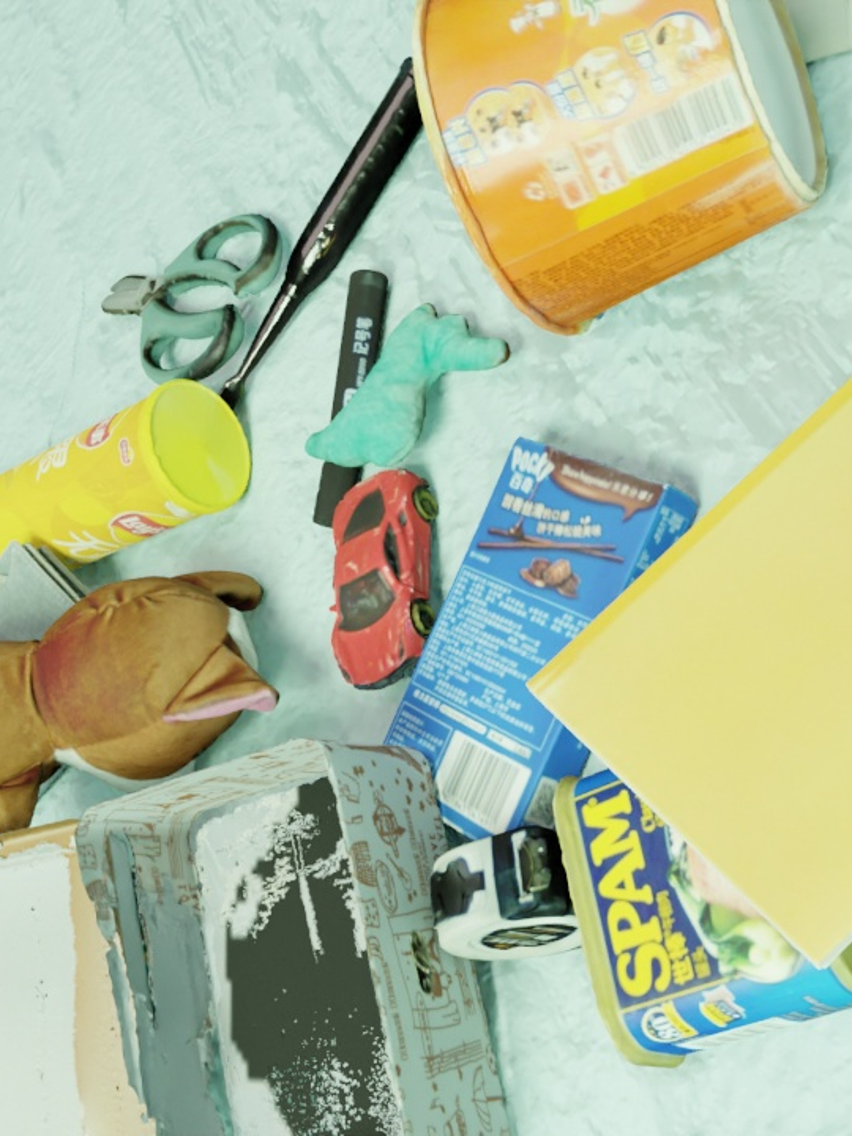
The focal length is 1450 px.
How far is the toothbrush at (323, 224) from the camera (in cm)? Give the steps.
Edge pixels: (414, 90), (227, 402)
Real span across the view ≈ 19.1 cm
Span in pixels = √((414 - 227)² + (402 - 90)²) = 364 px
Distance = focal length × real span / span in pixels = 1450 × 19.1 / 364 = 76.1 cm
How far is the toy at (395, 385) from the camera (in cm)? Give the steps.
Edge pixels: (320, 461), (465, 318)
Real span across the view ≈ 9.4 cm
Span in pixels = √((465 - 320)² + (461 - 318)²) = 204 px
Distance = focal length × real span / span in pixels = 1450 × 9.4 / 204 = 66.8 cm
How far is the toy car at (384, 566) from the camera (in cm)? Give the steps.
Edge pixels: (382, 470), (382, 689)
Real span across the view ≈ 9.7 cm
Span in pixels = 689 - 470 = 219 px
Distance = focal length × real span / span in pixels = 1450 × 9.7 / 219 = 64.2 cm
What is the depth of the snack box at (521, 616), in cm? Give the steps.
Edge pixels: (611, 467), (452, 827)
Real span across the view ≈ 15.9 cm
Span in pixels = √((611 - 452)² + (827 - 467)²) = 394 px
Distance = focal length × real span / span in pixels = 1450 × 15.9 / 394 = 58.5 cm
